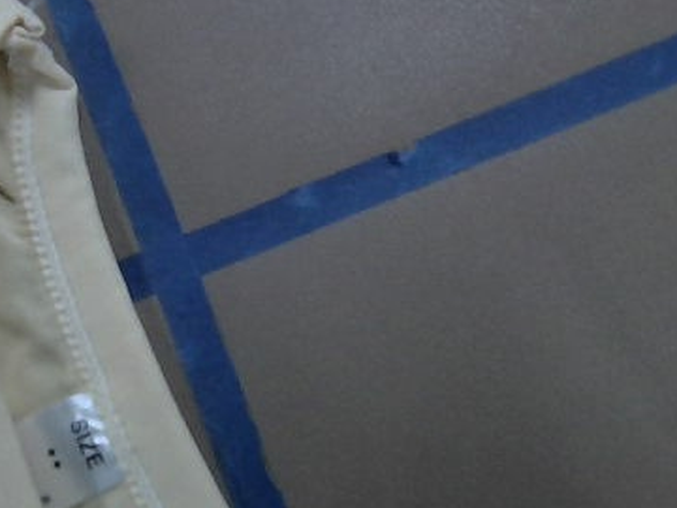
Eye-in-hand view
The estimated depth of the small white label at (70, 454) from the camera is seventeen centimetres.
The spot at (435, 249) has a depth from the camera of eighteen centimetres.
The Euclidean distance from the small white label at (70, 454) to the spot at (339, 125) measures nine centimetres.
